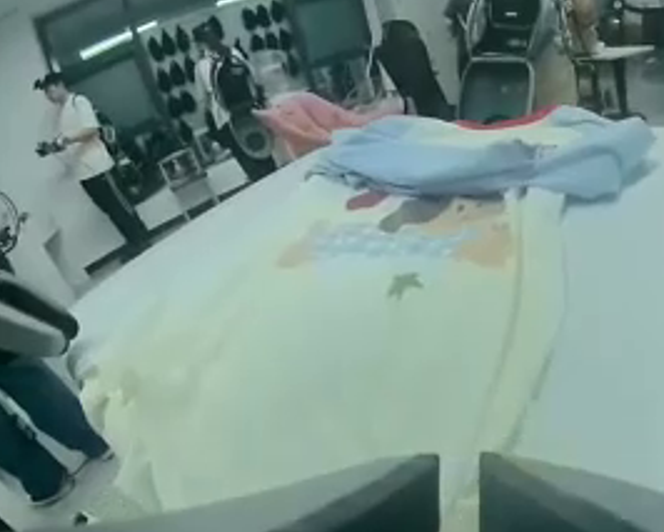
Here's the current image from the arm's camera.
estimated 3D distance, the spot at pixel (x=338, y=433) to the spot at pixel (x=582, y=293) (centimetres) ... 15.1
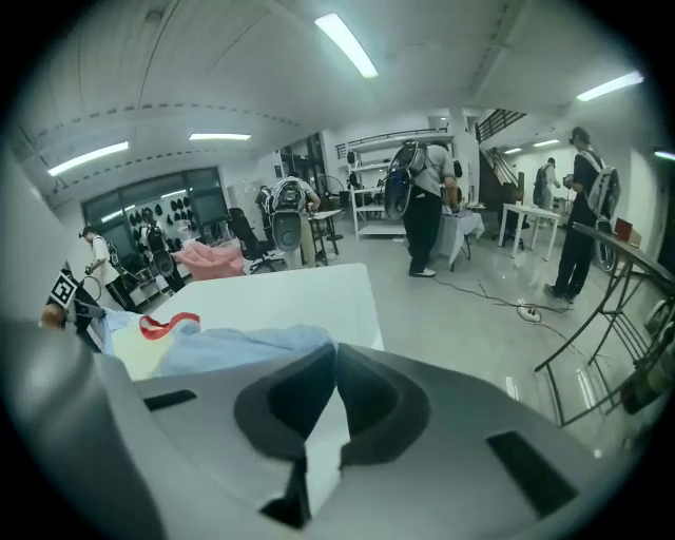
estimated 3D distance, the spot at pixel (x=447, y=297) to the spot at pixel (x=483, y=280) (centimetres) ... 61.7
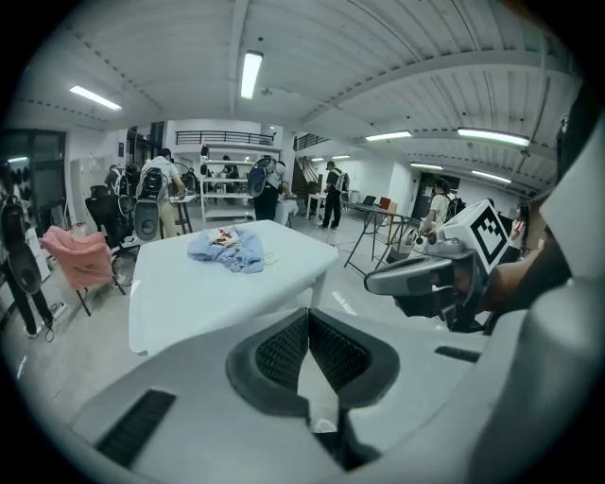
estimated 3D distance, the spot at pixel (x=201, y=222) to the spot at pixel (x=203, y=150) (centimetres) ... 161.1
